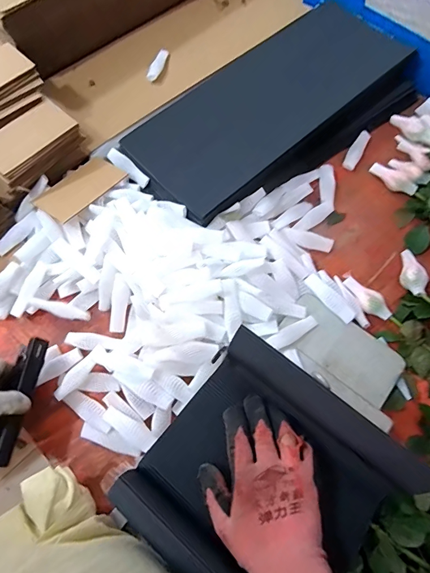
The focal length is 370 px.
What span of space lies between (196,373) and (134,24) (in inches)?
29.55

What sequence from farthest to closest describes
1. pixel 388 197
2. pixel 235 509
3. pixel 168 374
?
pixel 388 197 > pixel 168 374 > pixel 235 509

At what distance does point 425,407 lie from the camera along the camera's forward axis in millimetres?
524

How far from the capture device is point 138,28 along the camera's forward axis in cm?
79.8

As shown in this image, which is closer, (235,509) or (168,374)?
(235,509)

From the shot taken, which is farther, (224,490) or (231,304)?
(231,304)

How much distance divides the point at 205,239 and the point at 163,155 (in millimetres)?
185

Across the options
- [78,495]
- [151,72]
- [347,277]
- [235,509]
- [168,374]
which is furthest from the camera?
[151,72]

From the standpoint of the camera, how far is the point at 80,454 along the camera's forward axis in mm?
506

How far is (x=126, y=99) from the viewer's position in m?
0.710

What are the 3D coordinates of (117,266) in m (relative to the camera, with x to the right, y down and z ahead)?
(-0.148, -0.031, 0.562)

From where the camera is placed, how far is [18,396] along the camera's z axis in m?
0.440

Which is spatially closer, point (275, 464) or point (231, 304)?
point (275, 464)

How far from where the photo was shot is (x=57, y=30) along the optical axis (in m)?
0.691

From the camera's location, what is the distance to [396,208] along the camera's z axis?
650 mm

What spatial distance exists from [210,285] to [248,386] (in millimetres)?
158

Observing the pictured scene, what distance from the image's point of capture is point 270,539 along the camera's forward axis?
0.306m

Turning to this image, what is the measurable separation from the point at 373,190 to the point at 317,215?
12.2cm

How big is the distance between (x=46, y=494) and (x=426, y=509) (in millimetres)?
392

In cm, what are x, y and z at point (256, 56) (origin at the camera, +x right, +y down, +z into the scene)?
(8.3, -46.9, 75.3)

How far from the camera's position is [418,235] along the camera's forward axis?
62.6 centimetres

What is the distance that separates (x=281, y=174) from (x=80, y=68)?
0.481m

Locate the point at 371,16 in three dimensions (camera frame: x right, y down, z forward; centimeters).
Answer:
(31.8, -54.9, 75.2)
